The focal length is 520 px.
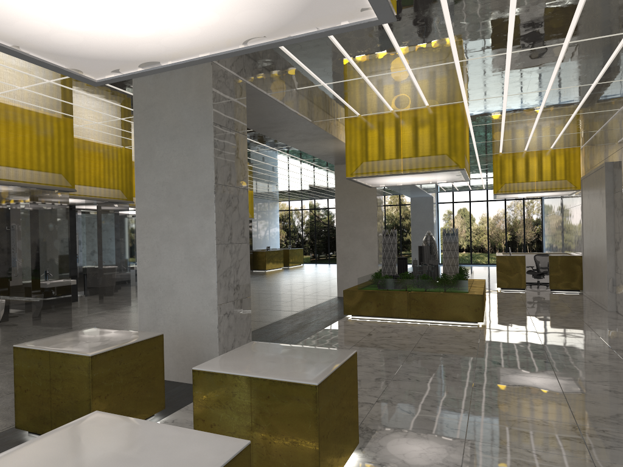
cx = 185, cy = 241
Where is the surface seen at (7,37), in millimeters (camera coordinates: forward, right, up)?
(4290, -1462, 1686)

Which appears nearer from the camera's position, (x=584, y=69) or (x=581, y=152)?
(x=584, y=69)

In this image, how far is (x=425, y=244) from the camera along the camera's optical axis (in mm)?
18194

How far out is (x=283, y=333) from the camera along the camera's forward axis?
43.6 ft

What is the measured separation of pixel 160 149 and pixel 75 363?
14.3 feet

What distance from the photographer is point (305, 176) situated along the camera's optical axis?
29201 mm

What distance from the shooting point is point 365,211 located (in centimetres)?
2058

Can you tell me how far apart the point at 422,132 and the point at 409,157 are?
742 millimetres

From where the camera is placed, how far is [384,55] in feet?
32.6

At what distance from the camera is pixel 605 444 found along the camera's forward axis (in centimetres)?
596

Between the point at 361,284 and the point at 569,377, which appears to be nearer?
the point at 569,377

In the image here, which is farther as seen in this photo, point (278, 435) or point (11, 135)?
point (11, 135)

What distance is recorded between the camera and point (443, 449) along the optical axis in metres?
5.92

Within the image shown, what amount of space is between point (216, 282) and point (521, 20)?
654 centimetres

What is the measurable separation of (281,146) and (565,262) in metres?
12.7

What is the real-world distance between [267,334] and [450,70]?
7288mm

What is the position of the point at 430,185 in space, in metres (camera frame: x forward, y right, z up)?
(36.45, 17.22, 3.91)

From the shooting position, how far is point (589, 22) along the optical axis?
8.54 metres

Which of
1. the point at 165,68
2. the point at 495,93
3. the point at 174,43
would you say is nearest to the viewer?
the point at 174,43

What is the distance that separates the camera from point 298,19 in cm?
404

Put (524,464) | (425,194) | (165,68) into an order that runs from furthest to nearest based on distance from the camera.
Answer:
1. (425,194)
2. (524,464)
3. (165,68)

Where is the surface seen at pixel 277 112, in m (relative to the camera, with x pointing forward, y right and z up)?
(12.03, 2.14, 2.99)

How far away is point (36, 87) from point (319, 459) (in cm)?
987
